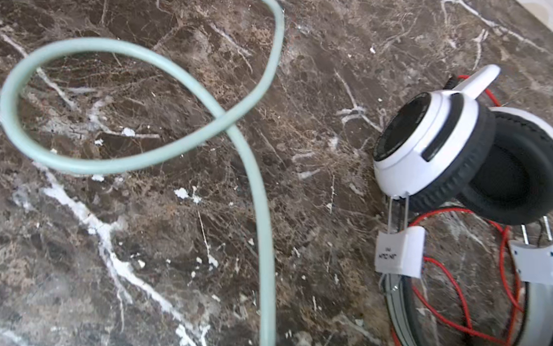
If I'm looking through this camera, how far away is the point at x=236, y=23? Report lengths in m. ~0.329 metres.
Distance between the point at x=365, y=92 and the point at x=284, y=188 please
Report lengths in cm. ~13.6 centimetres.
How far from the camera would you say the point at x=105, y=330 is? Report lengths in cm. ~22.8 centimetres.
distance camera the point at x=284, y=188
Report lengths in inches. ~11.6 inches.
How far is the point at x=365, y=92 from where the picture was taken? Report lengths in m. ~0.351 metres.
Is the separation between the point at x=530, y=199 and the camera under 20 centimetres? No.
